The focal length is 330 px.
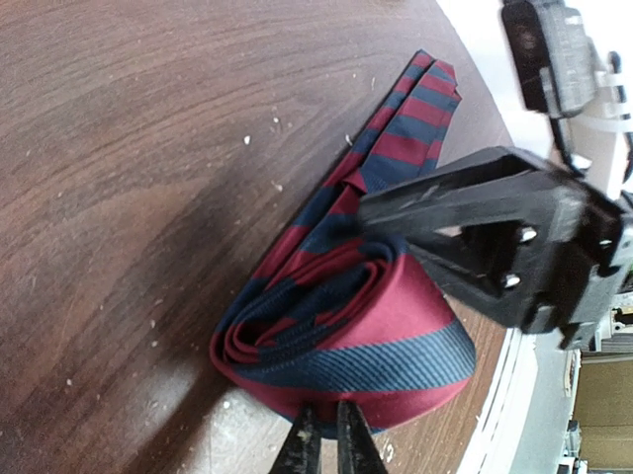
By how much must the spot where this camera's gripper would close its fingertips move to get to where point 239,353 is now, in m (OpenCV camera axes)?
(-0.028, -0.018, 0.007)

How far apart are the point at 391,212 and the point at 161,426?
11.5 centimetres

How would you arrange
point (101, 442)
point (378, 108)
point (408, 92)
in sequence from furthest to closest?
point (408, 92), point (378, 108), point (101, 442)

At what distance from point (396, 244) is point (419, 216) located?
25 millimetres

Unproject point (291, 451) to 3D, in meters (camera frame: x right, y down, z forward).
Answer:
(-0.008, 0.047, 0.066)

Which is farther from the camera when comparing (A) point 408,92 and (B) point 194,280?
(A) point 408,92

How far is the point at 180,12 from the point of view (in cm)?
12.1

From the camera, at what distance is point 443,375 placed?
0.278 feet

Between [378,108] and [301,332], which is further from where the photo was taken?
[378,108]

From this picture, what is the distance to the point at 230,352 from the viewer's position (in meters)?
0.102

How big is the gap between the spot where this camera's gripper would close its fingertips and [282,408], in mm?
15

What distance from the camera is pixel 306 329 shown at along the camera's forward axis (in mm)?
93

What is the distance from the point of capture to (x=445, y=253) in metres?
0.140

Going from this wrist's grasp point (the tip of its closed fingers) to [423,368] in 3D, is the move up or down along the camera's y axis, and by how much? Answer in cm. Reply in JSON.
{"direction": "up", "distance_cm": 1.9}

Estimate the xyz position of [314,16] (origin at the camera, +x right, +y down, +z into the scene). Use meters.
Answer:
(-0.008, -0.153, 0.185)

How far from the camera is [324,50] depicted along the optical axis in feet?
0.607

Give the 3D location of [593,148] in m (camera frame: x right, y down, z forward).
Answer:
(0.110, -0.040, 0.102)

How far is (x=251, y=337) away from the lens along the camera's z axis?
0.109 meters

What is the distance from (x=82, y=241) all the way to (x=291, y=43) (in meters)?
0.151

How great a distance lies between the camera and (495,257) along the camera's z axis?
0.427 feet

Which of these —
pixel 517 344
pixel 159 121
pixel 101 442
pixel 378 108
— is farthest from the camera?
pixel 517 344

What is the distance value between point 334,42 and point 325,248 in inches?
5.70

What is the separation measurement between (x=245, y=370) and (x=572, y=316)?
0.122 meters

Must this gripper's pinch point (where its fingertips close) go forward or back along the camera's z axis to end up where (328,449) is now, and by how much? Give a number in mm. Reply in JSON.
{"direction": "back", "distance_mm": 26}

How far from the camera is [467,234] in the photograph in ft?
0.495

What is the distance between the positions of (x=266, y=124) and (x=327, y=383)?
0.116 metres
